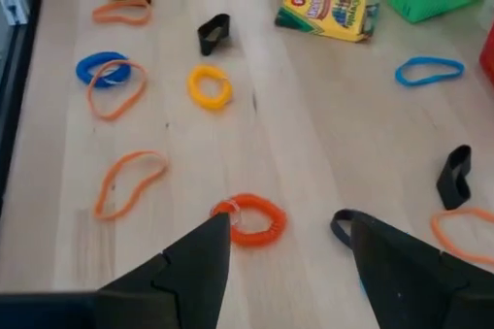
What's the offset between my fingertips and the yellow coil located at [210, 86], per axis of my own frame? 69 mm to the left / 25 mm up / 242 mm forward.
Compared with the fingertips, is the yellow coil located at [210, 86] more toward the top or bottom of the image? Top.
